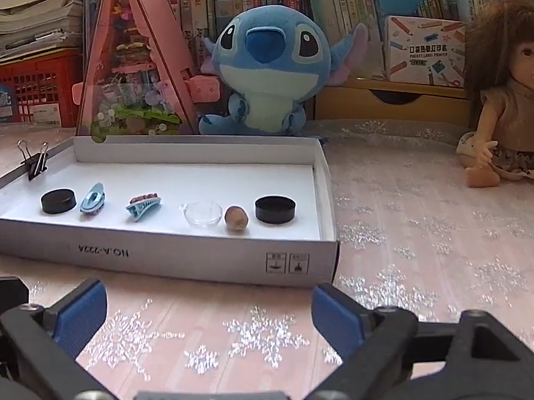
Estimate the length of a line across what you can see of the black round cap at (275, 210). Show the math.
Physical size ≈ 3.3 cm
Opposite edges: (255, 210), (295, 210)
Apparent size = 295 - 255 = 40 px
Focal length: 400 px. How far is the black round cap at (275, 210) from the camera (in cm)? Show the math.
Distance = focal length · physical size / apparent size = 400 · 3.3 / 40 = 33.0 cm
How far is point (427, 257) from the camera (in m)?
0.267
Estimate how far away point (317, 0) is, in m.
0.552
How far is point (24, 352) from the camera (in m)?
0.069
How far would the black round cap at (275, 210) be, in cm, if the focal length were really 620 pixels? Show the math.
Distance = focal length · physical size / apparent size = 620 · 3.3 / 40 = 51.1 cm
